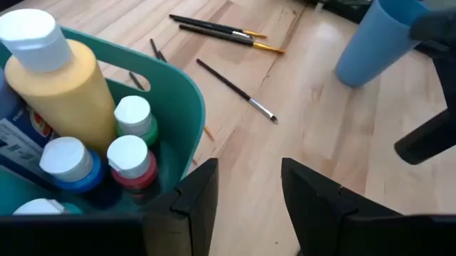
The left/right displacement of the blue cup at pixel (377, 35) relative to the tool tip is 19 cm to the right.
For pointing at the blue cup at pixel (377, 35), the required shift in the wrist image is up.
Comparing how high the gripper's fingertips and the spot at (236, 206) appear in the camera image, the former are higher.
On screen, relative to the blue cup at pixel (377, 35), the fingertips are lower.
